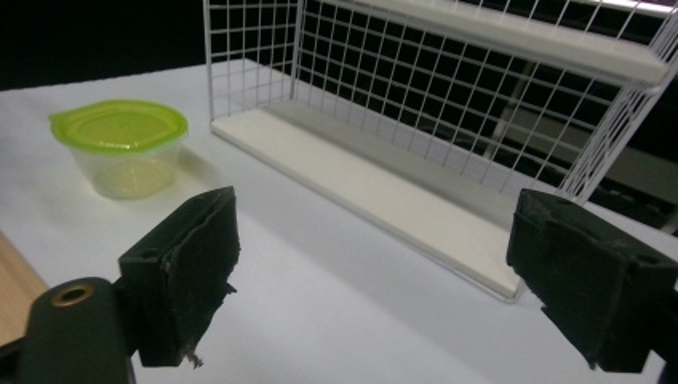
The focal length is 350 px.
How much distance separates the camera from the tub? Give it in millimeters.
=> Around 288 millimetres.
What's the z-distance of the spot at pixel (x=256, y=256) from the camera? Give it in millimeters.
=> It's about 293 millimetres away.
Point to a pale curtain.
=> I'd need a view that shows the pale curtain, and this one doesn't.
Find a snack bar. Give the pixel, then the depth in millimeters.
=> I can't see the snack bar here.
